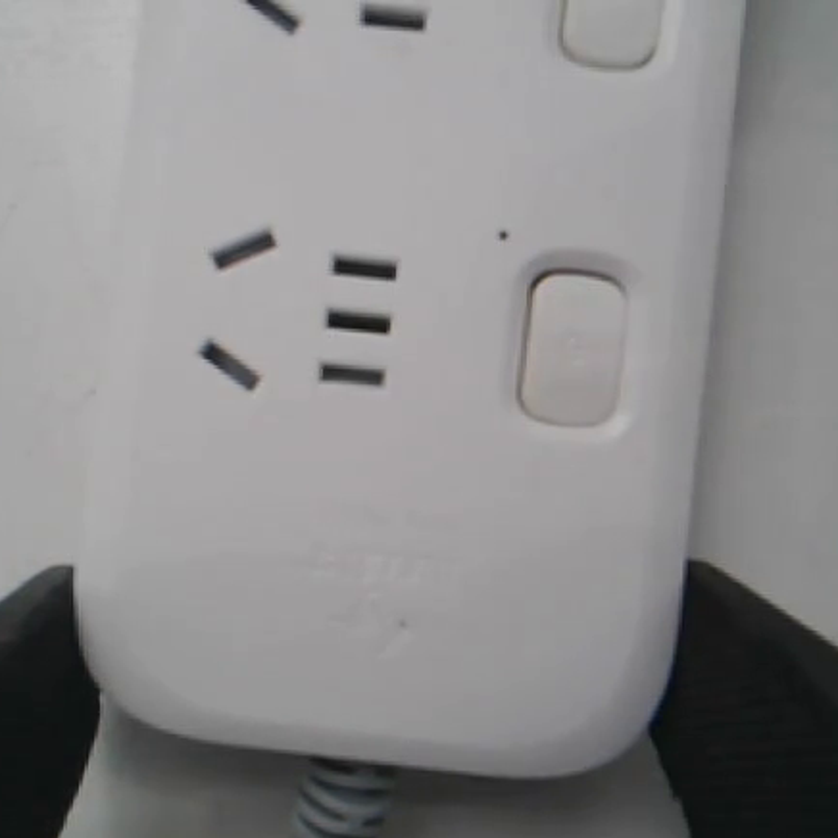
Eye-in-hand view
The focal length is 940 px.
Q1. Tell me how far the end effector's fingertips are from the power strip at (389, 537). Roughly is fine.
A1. approx. 1 in

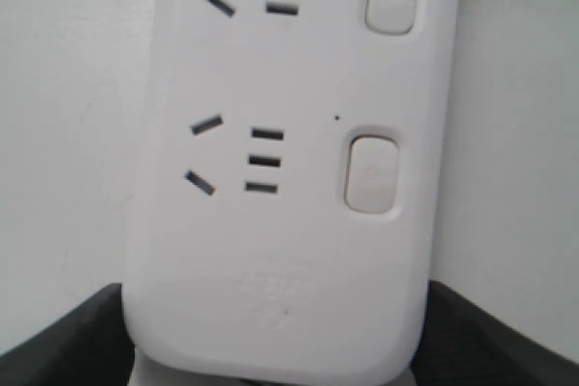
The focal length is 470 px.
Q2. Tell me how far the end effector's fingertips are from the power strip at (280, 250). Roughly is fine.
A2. approx. 1 in

